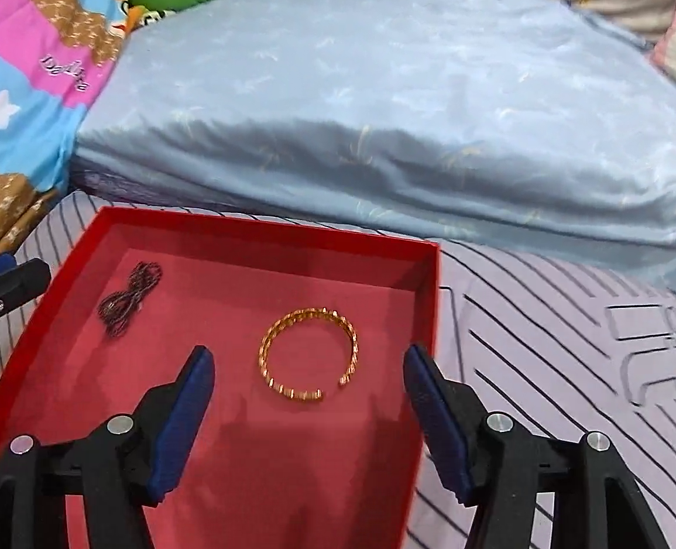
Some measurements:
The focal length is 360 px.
How far off is the spot at pixel <23, 72> from whoever took this picture in inches? Format: JSON
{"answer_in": 11.6}
Say the depth of the spot at pixel <582, 428>. I need it in inches. Format: JSON
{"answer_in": 6.6}
what is distance of the spot at pixel <541, 374> to the camera
I need it in inches. Format: JSON
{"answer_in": 7.6}
What is the distance between the camera and the spot at pixel <474, 297> in inches? Format: JSON
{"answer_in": 8.9}
In this picture, how far from the camera is the spot at pixel <45, 57> in inches? Format: JSON
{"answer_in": 13.0}
How far does the camera sit from the spot at pixel <257, 239> in inches? Format: JSON
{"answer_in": 8.6}
Looking at this photo, what's the depth of the spot at pixel <293, 201> in inches? Format: JSON
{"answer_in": 13.8}
